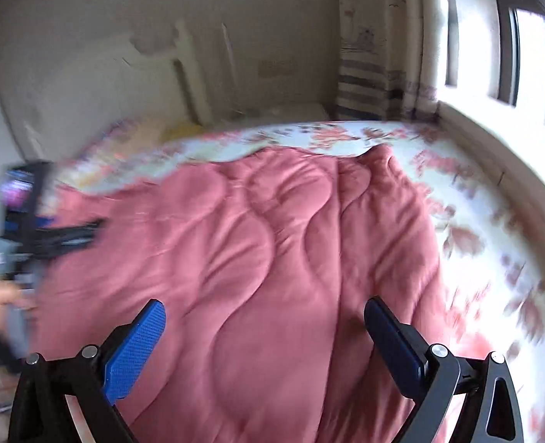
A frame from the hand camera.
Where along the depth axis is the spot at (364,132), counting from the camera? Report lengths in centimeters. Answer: 40.9 cm
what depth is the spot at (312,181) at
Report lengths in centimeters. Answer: 20.8 cm
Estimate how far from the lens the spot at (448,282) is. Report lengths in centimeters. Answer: 16.9 cm
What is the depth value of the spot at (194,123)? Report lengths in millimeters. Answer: 1125 mm
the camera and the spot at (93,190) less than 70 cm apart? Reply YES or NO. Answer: YES
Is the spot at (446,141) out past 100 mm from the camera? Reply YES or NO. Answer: YES
